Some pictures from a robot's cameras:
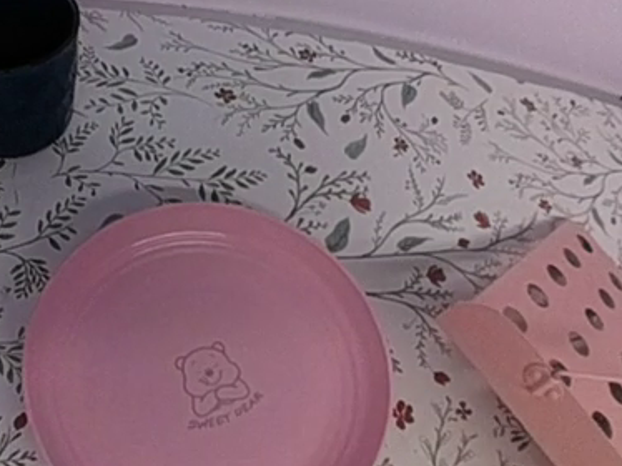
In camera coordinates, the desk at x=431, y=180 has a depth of 438 millimetres.
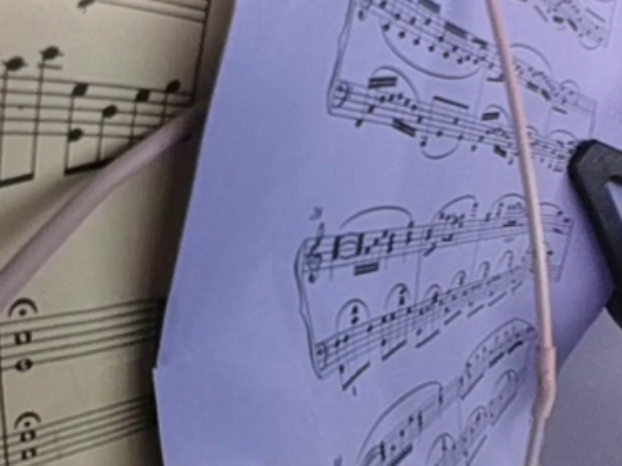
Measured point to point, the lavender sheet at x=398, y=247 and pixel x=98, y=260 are 61 millimetres apart.
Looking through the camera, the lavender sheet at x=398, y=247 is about 111 millimetres away.
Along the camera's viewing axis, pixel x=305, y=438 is 97 millimetres out.
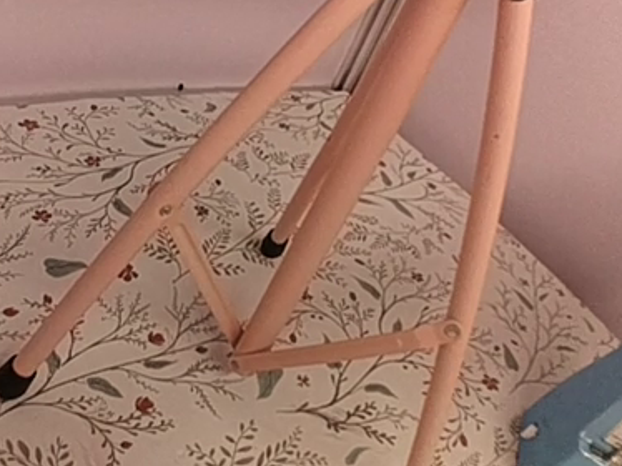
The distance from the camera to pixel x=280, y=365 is 312 millimetres.
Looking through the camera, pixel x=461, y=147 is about 781 millimetres away.
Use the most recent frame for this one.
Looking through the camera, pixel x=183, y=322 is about 380 millimetres away.
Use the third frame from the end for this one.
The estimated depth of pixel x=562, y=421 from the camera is 248 millimetres.
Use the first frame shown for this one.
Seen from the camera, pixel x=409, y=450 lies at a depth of 324 millimetres.
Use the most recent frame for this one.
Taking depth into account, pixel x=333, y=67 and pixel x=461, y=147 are 227 millimetres apart.
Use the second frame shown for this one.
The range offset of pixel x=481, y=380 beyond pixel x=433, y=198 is 43 millimetres.
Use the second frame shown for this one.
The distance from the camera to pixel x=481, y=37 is 119 millimetres.
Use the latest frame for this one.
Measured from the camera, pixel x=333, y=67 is 835 millimetres away.
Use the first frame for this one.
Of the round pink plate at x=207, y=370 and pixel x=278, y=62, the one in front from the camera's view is the round pink plate at x=207, y=370.
